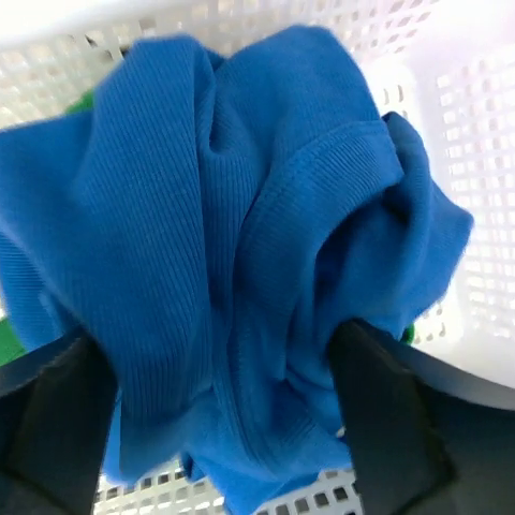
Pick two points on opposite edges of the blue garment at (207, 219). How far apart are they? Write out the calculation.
Real size ≈ 14.6 cm
Opposite edges: (114, 72), (339, 425)
Size in the image = √((339 - 114)² + (425 - 72)²) = 419 px
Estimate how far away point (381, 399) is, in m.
0.096
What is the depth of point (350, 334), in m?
0.121
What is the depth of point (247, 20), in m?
0.173
